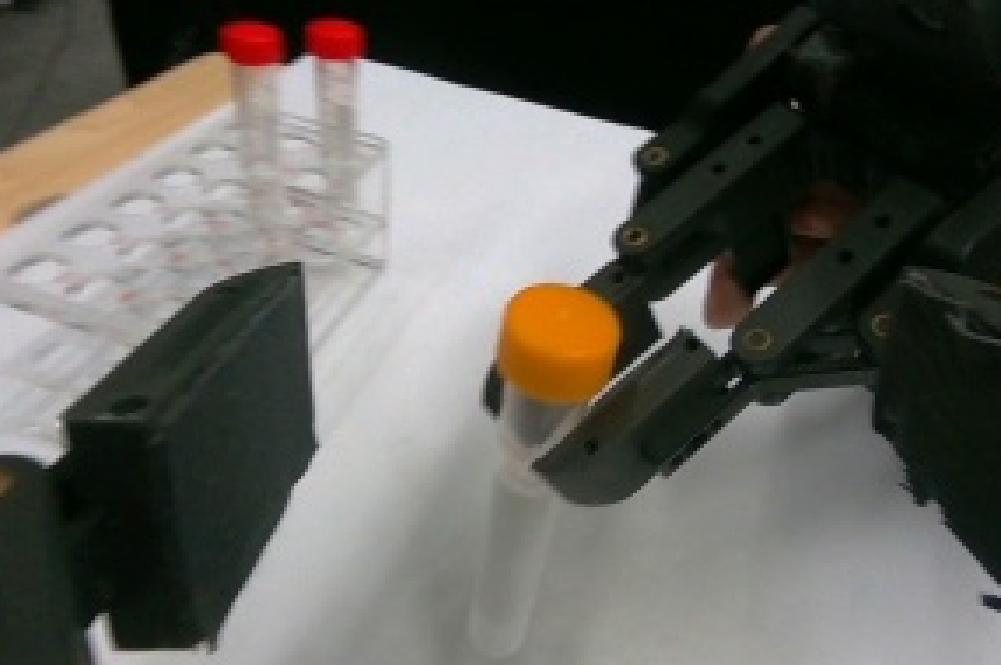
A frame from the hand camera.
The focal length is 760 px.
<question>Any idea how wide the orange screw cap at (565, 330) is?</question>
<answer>roughly 2.0 cm</answer>
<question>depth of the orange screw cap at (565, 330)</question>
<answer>roughly 13.3 cm</answer>
